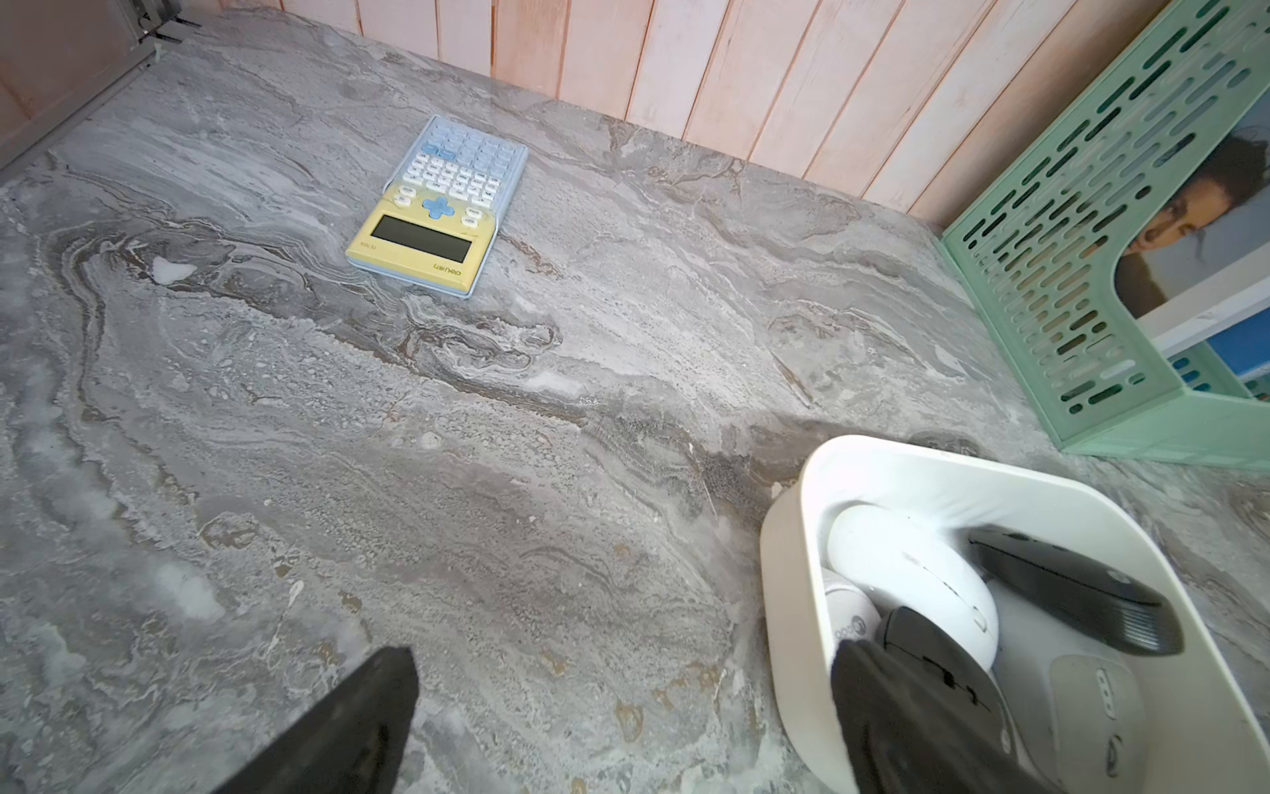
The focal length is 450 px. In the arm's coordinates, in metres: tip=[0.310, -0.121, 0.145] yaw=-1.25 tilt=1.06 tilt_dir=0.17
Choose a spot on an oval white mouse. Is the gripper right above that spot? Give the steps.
Oval white mouse: pixel (910, 572)
Spot straight below the gripper: (548, 688)
Error right in the image: about 0.197 m
Error up in the image: about 0.054 m
Image right, in the arm's axes = (cos(yaw), sin(yaw)) = (cos(-1.25), sin(-1.25)) = (0.315, -0.949)
Image up, in the arm's axes = (-sin(yaw), cos(yaw)) = (0.949, 0.315)
Move = error right * image right + error up * image up = 0.197 * (0.315, -0.949) + 0.054 * (0.949, 0.315) = (0.113, -0.170) m
Goal = tip + move = (0.310, -0.121) + (0.113, -0.170) = (0.423, -0.291) m
Distance to move = sqrt(0.113^2 + (-0.170)^2) = 0.204 m
Lined up (within 0.02 m)? 0.204 >= 0.02, so no
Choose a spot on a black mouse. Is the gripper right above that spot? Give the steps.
Black mouse: pixel (1073, 585)
Spot straight below the gripper: (548, 688)
Error right in the image: about 0.279 m
Error up in the image: about 0.044 m
Image right, in the arm's axes = (cos(yaw), sin(yaw)) = (cos(-1.25), sin(-1.25)) = (0.315, -0.949)
Image up, in the arm's axes = (-sin(yaw), cos(yaw)) = (0.949, 0.315)
Move = error right * image right + error up * image up = 0.279 * (0.315, -0.949) + 0.044 * (0.949, 0.315) = (0.130, -0.251) m
Goal = tip + move = (0.310, -0.121) + (0.130, -0.251) = (0.440, -0.372) m
Distance to move = sqrt(0.130^2 + (-0.251)^2) = 0.283 m
Lined up (within 0.02 m)? 0.283 >= 0.02, so no
